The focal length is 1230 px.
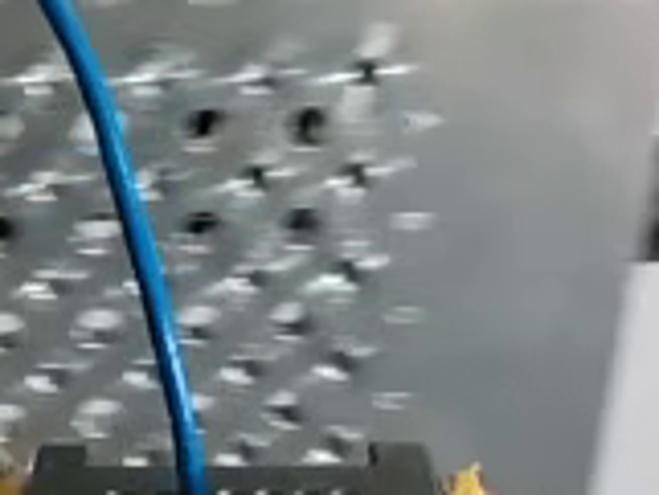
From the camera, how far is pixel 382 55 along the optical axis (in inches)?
9.35

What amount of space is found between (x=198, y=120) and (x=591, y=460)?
118mm

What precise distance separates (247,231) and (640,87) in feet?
0.268

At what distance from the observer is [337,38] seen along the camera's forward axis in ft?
0.770

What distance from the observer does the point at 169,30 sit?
22.7 centimetres

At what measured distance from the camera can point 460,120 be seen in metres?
0.246

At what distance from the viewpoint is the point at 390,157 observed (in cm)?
24.5

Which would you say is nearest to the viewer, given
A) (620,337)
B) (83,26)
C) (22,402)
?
(83,26)

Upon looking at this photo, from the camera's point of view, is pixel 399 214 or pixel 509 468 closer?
pixel 399 214

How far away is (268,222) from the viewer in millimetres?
243

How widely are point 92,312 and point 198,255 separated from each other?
0.079 ft

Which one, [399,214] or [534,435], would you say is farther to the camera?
[534,435]

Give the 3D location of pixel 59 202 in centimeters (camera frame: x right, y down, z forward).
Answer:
(-5.1, -0.9, 23.2)

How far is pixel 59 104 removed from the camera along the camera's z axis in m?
0.227

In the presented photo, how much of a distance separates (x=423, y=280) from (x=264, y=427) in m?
0.045

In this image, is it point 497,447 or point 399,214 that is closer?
point 399,214

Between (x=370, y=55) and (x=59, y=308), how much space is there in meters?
0.077

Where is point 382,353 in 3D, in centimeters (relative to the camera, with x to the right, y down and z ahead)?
(1.1, 2.2, 25.8)

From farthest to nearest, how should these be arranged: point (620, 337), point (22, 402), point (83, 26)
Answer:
point (620, 337), point (22, 402), point (83, 26)

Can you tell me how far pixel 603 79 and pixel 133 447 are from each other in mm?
119

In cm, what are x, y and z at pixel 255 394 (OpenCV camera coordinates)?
(-1.5, 3.1, 25.5)

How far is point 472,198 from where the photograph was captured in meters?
0.251

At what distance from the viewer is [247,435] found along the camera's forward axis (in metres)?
0.258
